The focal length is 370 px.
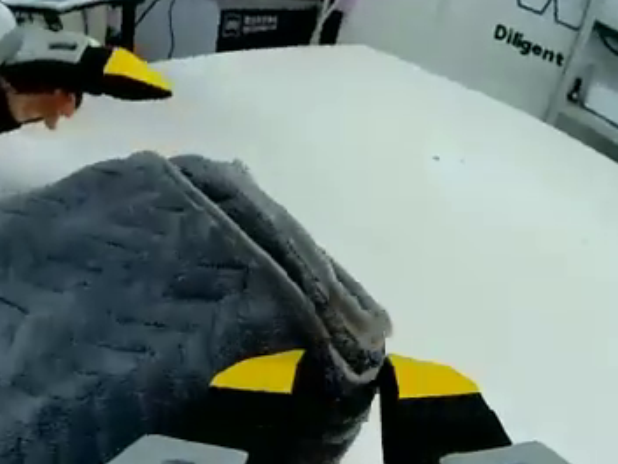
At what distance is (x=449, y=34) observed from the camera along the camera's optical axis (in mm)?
2152

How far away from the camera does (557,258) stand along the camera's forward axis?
0.332 m

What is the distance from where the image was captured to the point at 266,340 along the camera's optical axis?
0.124 meters

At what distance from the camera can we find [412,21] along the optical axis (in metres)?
2.202

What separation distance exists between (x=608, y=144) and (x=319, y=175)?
2526 millimetres

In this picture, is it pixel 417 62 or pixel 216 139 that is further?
pixel 417 62

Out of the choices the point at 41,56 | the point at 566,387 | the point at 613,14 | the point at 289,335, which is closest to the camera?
the point at 289,335

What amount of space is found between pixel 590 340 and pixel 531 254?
0.114m

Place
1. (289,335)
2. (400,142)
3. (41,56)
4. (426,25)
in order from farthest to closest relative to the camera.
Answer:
(426,25) > (400,142) > (41,56) > (289,335)

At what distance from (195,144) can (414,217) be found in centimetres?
23.4

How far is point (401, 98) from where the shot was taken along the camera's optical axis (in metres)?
0.643

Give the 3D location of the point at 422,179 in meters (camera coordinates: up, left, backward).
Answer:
(0.058, -0.129, -0.406)

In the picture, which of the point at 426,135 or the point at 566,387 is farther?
the point at 426,135

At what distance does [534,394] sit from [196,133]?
398mm

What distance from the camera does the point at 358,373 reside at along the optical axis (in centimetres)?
11.6

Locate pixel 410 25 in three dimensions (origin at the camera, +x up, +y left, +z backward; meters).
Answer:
(1.425, -0.694, -2.223)

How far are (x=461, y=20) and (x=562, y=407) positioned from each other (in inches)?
101.14

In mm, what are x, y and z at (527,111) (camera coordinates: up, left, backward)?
(797, -1494, -2126)

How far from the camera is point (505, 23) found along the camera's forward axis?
193.0 centimetres

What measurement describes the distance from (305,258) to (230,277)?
0.029 meters

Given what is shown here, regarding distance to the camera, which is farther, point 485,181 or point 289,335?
point 485,181

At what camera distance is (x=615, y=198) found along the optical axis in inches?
20.53

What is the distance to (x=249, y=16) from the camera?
196.4 centimetres
